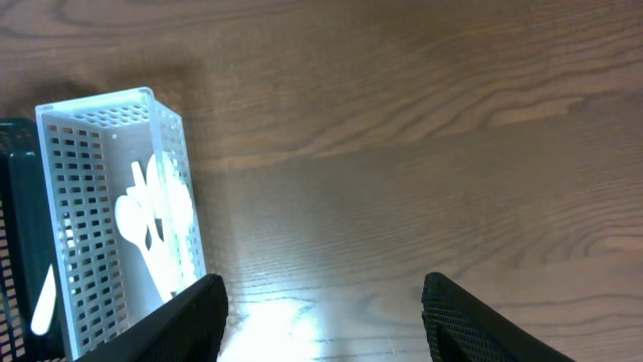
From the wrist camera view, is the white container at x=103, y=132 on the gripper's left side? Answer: Yes
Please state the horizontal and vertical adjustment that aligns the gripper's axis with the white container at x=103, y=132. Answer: 0.273 meters to the left / 0.044 meters down.
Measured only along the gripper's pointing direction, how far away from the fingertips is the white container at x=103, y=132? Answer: About 0.323 meters.
